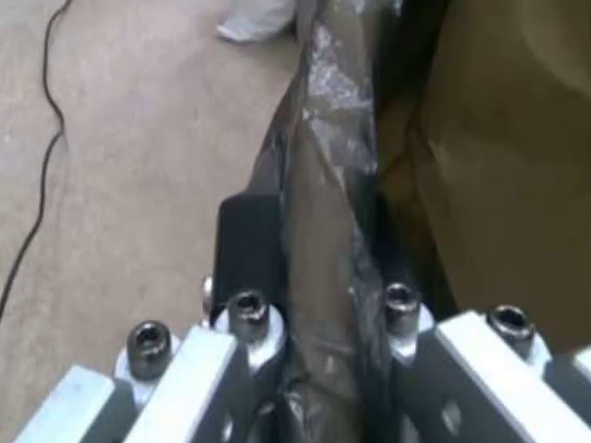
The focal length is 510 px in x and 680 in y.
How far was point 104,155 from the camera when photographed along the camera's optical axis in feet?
2.711

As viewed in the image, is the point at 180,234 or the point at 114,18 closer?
the point at 180,234

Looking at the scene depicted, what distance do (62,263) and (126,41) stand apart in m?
0.475

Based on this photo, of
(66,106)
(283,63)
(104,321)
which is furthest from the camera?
(283,63)

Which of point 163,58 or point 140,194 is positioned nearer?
point 140,194

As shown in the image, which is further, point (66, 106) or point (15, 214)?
point (66, 106)

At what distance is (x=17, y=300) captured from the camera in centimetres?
65.2

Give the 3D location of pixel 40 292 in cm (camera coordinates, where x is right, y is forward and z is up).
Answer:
(-33.6, 66.4, -7.0)

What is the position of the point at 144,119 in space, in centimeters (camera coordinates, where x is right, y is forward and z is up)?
(-26.7, 89.1, 13.5)

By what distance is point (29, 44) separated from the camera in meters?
1.007

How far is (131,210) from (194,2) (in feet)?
1.767

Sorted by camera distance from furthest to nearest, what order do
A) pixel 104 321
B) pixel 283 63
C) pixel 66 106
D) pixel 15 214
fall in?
1. pixel 283 63
2. pixel 66 106
3. pixel 15 214
4. pixel 104 321

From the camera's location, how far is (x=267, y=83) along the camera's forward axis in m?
0.975

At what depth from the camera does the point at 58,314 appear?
2.122 ft

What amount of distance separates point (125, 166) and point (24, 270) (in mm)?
203

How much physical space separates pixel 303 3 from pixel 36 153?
53.2 cm

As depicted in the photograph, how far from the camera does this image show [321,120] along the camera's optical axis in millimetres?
117

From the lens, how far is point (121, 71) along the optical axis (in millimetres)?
972

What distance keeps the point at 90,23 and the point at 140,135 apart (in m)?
0.351

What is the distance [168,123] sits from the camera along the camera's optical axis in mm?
887

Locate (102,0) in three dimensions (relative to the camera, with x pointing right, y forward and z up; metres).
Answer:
(-0.445, 1.137, 0.382)

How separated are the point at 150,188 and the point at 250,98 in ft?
0.812

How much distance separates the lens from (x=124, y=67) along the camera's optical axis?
983 mm
